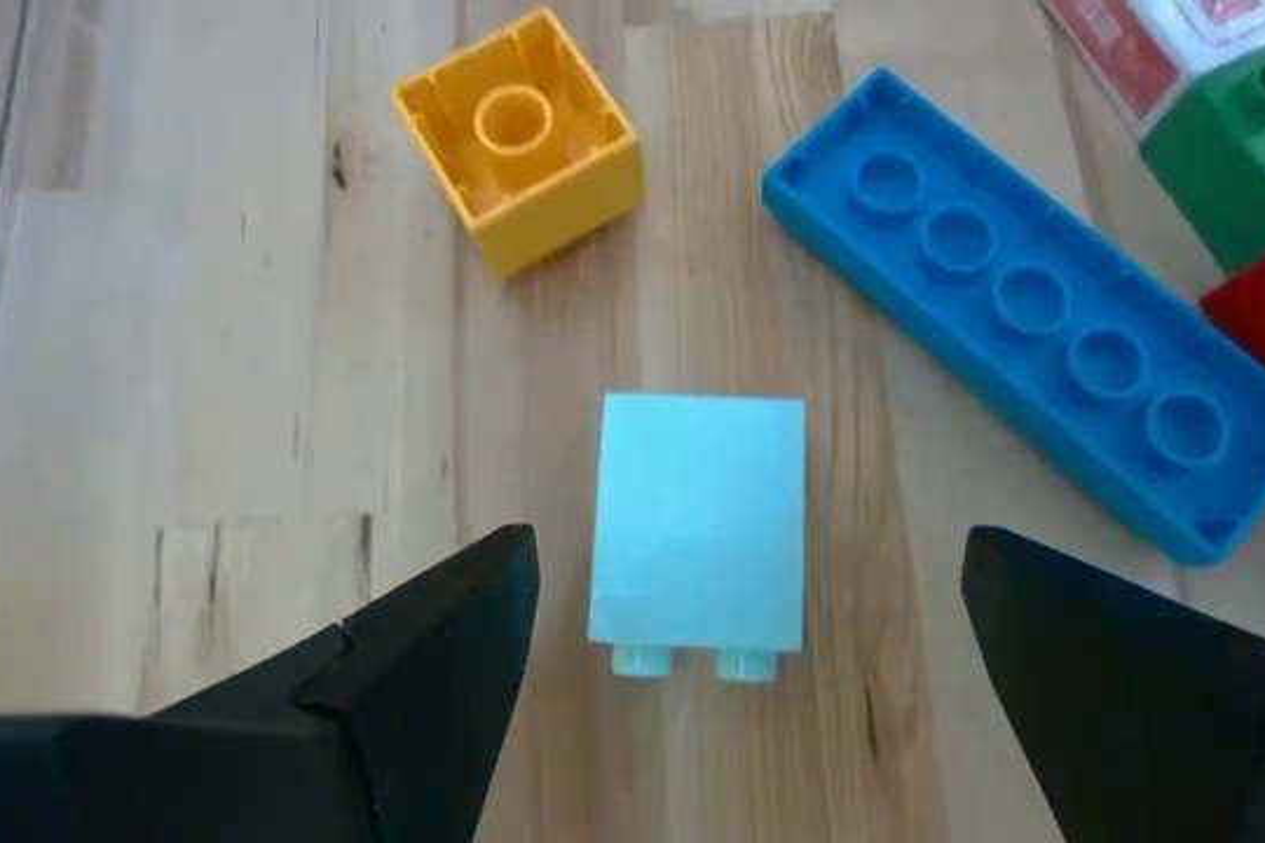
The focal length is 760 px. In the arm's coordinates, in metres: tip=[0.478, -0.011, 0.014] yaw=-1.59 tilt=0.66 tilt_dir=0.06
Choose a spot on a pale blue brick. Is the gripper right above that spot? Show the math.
Pale blue brick: pixel (701, 537)
Where the gripper would land: (762, 565)
Error right in the picture ≈ -0.009 m
Error up in the picture ≈ 0.004 m
Picture right, in the arm's axes = (cos(yaw), sin(yaw)) = (cos(-1.59), sin(-1.59)) = (-0.019, -1.000)
Picture up, in the arm's axes = (-sin(yaw), cos(yaw)) = (1.000, -0.019)
Move = error right * picture right + error up * picture up = -0.009 * (-0.019, -1.000) + 0.004 * (1.000, -0.019) = (0.004, 0.009) m
New position = tip + move = (0.478, -0.011) + (0.004, 0.009) = (0.482, -0.002) m
Length of the move = sqrt(0.004^2 + 0.009^2) = 0.010 m
Lined up (within 0.02 m)? 0.010 < 0.02, so yes
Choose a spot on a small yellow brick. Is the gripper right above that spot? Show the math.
Small yellow brick: pixel (516, 134)
Where the gripper would land: (762, 565)
Error right in the picture ≈ -0.040 m
Error up in the picture ≈ 0.073 m
Picture right, in the arm's axes = (cos(yaw), sin(yaw)) = (cos(-1.59), sin(-1.59)) = (-0.019, -1.000)
Picture up, in the arm's axes = (-sin(yaw), cos(yaw)) = (1.000, -0.019)
Move = error right * picture right + error up * picture up = -0.040 * (-0.019, -1.000) + 0.073 * (1.000, -0.019) = (0.074, 0.039) m
New position = tip + move = (0.478, -0.011) + (0.074, 0.039) = (0.552, 0.028) m
Length of the move = sqrt(0.074^2 + 0.039^2) = 0.084 m
Lined up (within 0.02 m)? 0.084 >= 0.02, so no
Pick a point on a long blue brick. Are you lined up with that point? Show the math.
Long blue brick: pixel (1036, 345)
Where the gripper would land: (762, 565)
Error right in the picture ≈ 0.048 m
Error up in the picture ≈ 0.037 m
Picture right, in the arm's axes = (cos(yaw), sin(yaw)) = (cos(-1.59), sin(-1.59)) = (-0.019, -1.000)
Picture up, in the arm's axes = (-sin(yaw), cos(yaw)) = (1.000, -0.019)
Move = error right * picture right + error up * picture up = 0.048 * (-0.019, -1.000) + 0.037 * (1.000, -0.019) = (0.036, -0.049) m
New position = tip + move = (0.478, -0.011) + (0.036, -0.049) = (0.514, -0.060) m
Length of the move = sqrt(0.036^2 + (-0.049)^2) = 0.061 m
Lined up (within 0.02 m)? 0.061 >= 0.02, so no
